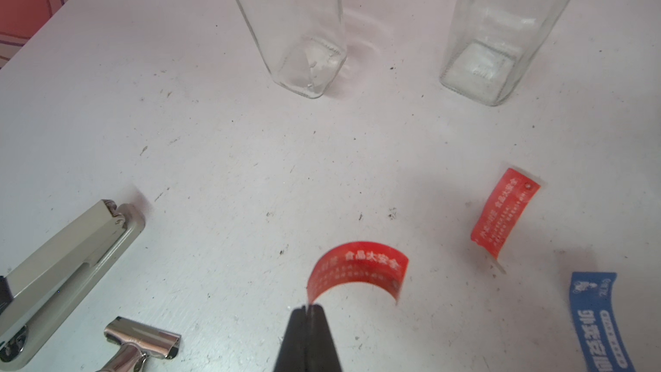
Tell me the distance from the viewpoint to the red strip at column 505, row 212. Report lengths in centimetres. 20 cm
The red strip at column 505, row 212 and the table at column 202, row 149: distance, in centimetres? 26 cm
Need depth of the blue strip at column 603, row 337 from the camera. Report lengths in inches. 7 in
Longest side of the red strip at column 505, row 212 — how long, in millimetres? 55 mm
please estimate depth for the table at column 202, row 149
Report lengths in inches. 11 in
